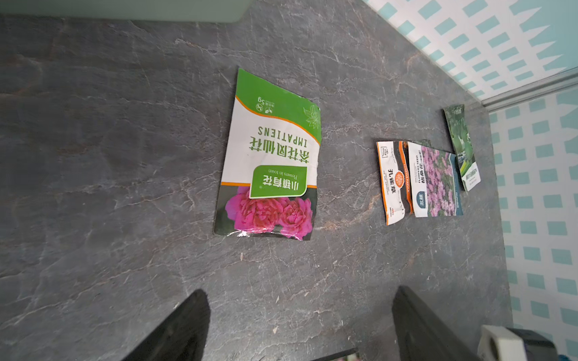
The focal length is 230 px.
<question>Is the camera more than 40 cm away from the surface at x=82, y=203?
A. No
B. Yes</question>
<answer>A. No</answer>
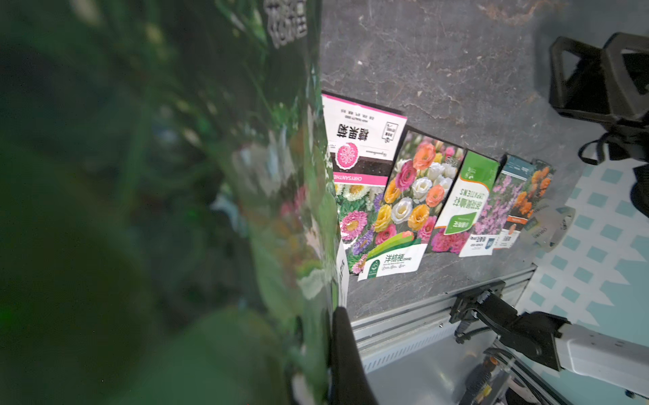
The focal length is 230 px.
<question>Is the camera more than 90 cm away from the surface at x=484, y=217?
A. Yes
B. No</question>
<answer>B. No</answer>
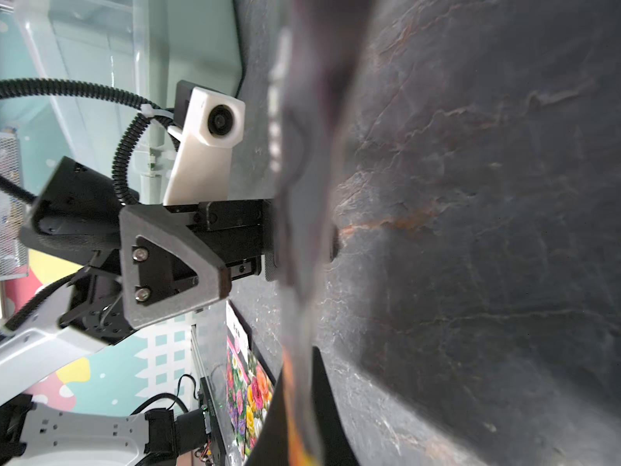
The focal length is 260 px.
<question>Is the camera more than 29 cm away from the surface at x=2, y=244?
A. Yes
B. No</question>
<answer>A. Yes</answer>
